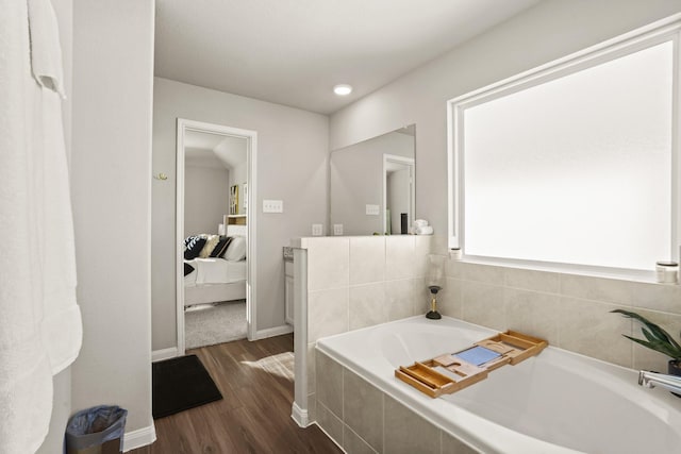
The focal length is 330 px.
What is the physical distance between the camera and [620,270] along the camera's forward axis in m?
1.63

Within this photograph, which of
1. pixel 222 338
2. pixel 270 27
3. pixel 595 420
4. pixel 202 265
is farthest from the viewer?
pixel 202 265

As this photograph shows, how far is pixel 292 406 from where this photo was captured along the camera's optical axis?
6.86 ft

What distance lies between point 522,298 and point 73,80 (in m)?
2.58

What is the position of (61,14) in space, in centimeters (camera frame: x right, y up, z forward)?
(-104, 79, 123)

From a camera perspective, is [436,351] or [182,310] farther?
[182,310]

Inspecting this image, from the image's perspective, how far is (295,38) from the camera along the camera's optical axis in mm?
2291

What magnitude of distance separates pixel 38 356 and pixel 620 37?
2.35m

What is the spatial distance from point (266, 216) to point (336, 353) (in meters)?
1.95

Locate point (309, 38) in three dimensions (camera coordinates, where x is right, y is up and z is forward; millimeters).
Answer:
(-217, 1303, 2291)

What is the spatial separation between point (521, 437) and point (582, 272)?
3.52ft

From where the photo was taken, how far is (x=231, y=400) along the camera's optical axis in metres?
2.18

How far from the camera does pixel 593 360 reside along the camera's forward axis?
5.31 feet

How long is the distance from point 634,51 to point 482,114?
81 centimetres

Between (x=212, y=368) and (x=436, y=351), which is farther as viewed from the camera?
(x=212, y=368)

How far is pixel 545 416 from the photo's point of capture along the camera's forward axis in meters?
1.59

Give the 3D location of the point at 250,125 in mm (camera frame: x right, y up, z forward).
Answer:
(-897, 1008, 3303)

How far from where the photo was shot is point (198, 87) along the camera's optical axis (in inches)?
119

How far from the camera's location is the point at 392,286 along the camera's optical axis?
2207 mm

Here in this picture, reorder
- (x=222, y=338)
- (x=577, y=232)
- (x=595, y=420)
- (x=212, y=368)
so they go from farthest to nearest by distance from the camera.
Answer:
(x=222, y=338)
(x=212, y=368)
(x=577, y=232)
(x=595, y=420)

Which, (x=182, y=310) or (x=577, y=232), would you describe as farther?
(x=182, y=310)

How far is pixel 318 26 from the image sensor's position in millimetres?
2146

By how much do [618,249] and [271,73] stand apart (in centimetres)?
268
